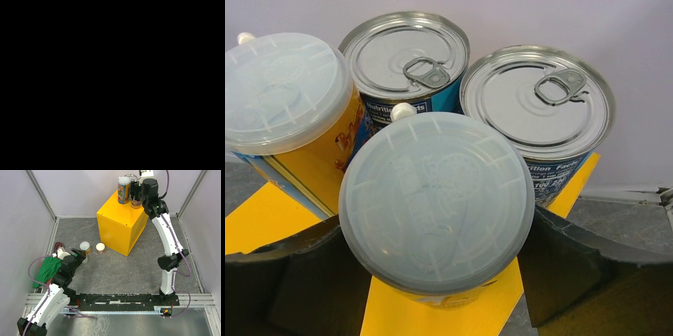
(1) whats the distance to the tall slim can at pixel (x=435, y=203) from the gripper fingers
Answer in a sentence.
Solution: The gap from the gripper tips to the tall slim can at pixel (x=435, y=203) is around 6.3 cm.
